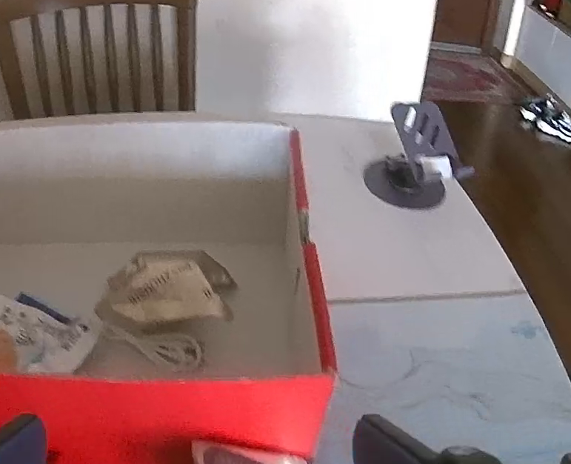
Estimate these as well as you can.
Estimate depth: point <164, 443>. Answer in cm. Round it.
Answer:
About 26 cm from the camera.
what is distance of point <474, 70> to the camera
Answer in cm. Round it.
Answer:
The depth is 277 cm.
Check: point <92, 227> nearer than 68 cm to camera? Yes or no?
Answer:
Yes
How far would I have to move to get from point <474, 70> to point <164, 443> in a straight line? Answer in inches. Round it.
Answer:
I'd say 114 in.
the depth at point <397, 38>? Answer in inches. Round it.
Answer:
The camera is 50 in from point <397, 38>.
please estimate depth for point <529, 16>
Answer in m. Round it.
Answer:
It's 2.62 m away.
